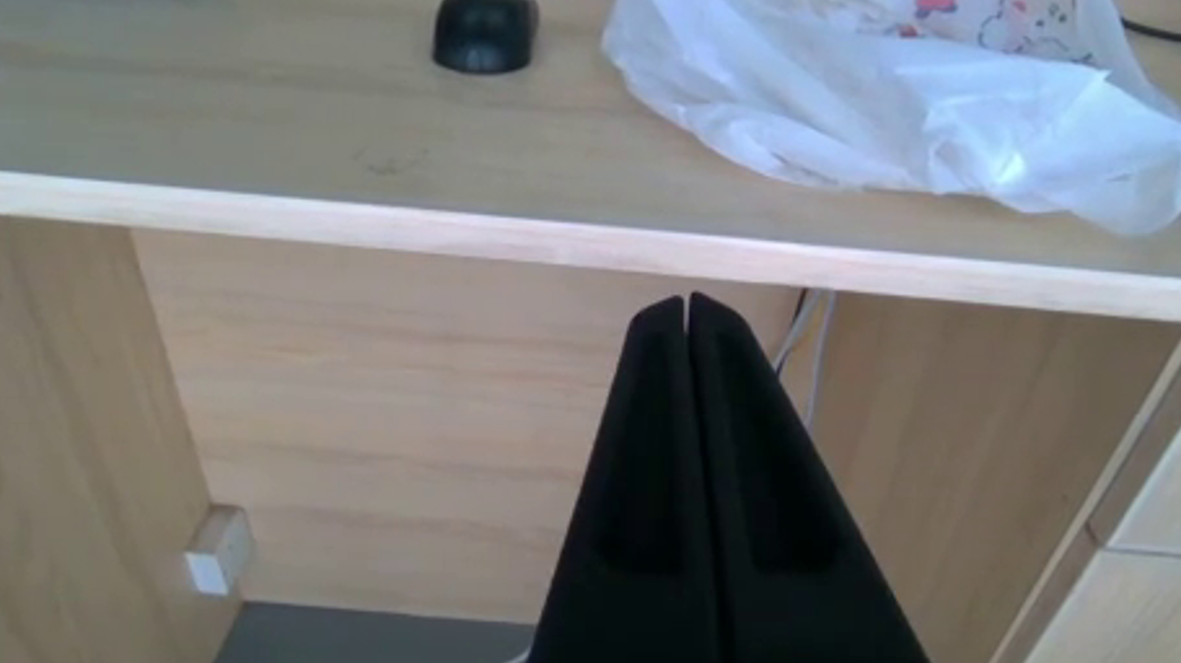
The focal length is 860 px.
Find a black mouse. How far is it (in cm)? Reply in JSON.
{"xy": [485, 14], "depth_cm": 42.5}
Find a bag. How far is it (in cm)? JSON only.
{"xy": [905, 97], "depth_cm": 27.5}
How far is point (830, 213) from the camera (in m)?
0.33
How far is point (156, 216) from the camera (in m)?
0.32
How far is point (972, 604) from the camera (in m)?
0.51
